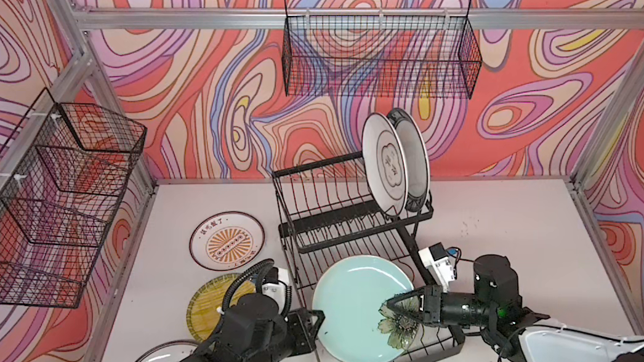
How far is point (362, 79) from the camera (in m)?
1.051
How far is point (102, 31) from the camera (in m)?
0.943
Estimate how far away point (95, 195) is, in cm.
85.0
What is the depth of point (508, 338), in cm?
68.4
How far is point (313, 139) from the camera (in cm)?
117.0
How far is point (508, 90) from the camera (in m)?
1.070
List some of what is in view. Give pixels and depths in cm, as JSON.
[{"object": "green rimmed white plate", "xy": [401, 118], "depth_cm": 86.0}, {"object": "white plate with clover emblem", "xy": [385, 159], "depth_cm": 87.5}, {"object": "small orange sunburst plate", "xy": [223, 241], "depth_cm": 109.6}]
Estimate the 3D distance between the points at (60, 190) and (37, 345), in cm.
28.7
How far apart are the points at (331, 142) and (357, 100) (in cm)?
14.0
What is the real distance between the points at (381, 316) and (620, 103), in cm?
78.0
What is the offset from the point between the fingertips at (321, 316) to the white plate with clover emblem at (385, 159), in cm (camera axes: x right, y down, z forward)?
12.0, -28.5, 8.7
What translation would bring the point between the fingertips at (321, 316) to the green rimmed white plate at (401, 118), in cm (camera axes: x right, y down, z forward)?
14.8, -36.2, 7.2
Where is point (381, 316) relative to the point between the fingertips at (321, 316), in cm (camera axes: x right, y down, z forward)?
10.6, 0.6, 2.4
